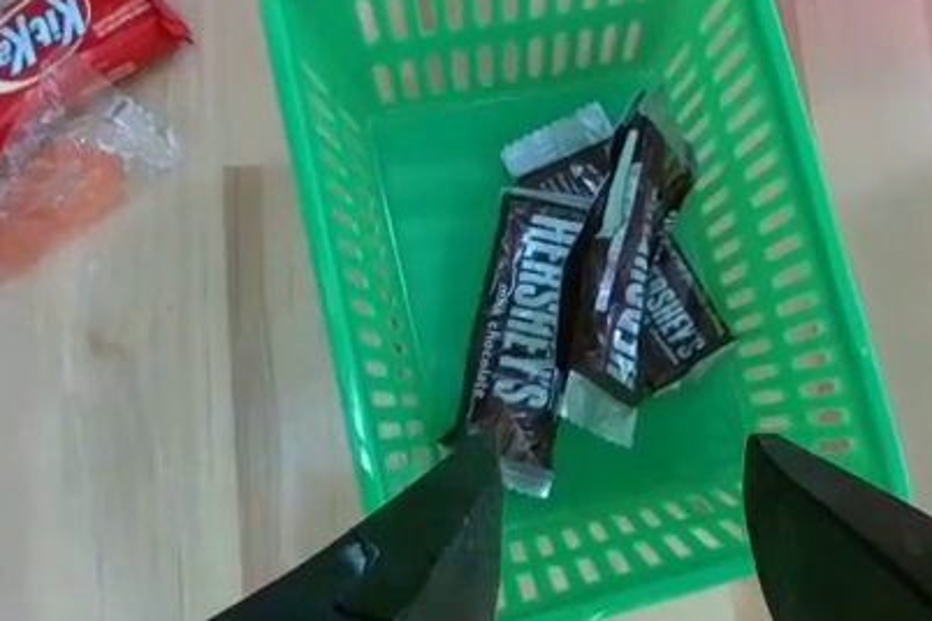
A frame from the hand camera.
Q: Determine if the end effector, advanced 4.4 cm along its pointing direction, would still be short of the green bin at (335, 237). Reply YES or NO.
A: YES.
Q: Please tell me if, in the camera image, the end effector must shift up or down to be aimed at the green bin at (335, 237).
A: Up.
Q: Need the left-right offset of the green bin at (335, 237) wrt the fingertips.
A: 6.1 cm to the left.
